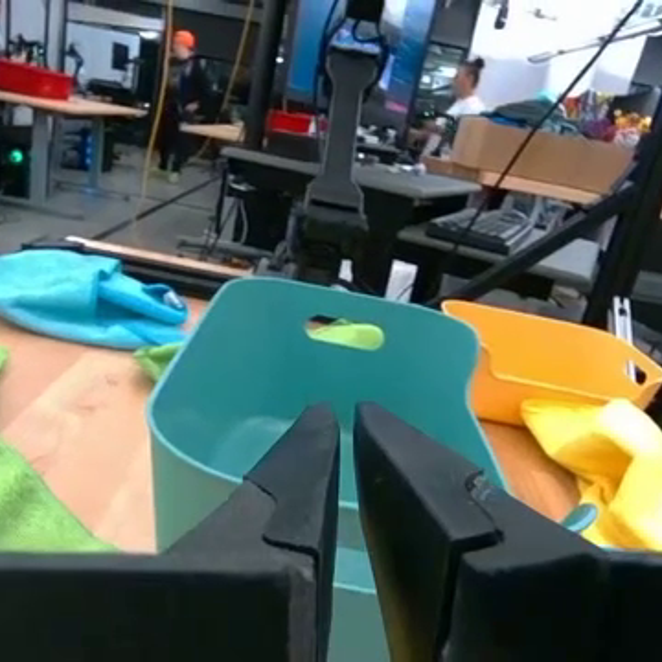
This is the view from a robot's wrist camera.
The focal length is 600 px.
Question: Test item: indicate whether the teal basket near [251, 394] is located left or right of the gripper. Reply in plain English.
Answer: I'd say left.

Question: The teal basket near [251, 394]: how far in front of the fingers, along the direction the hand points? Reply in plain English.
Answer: It's 12.9 inches.

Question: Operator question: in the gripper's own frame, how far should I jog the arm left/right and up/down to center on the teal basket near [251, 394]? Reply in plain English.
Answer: Move 1.7 inches left and 5.8 inches down.

